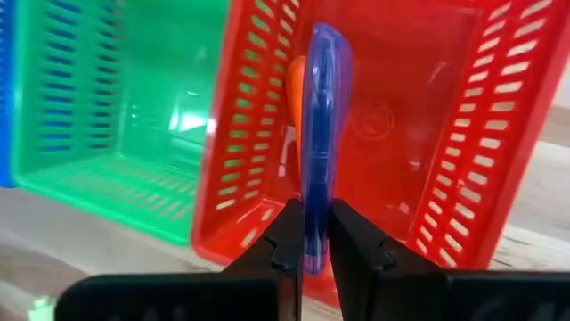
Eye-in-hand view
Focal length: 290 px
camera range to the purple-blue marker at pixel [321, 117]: 9.0 centimetres
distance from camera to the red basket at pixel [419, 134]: 15.1 centimetres
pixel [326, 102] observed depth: 8.8 centimetres
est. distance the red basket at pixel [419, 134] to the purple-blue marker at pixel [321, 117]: 8.4 centimetres
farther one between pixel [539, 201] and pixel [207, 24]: Pixel [207, 24]
